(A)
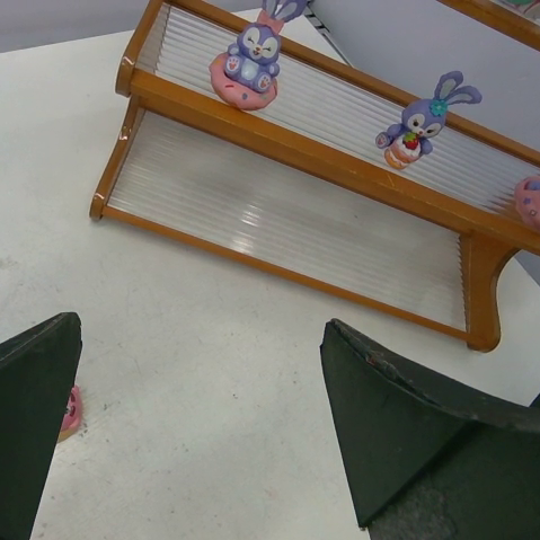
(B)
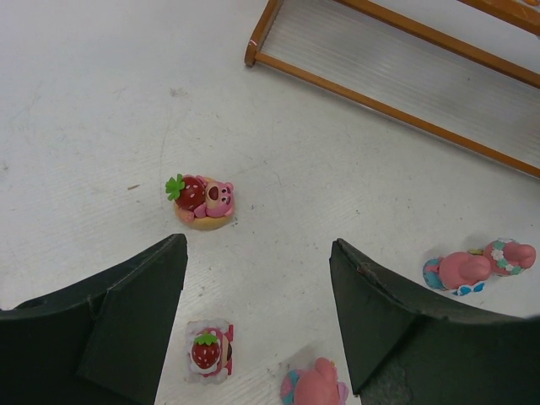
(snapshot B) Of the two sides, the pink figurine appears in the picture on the right.
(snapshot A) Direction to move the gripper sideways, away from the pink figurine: right.
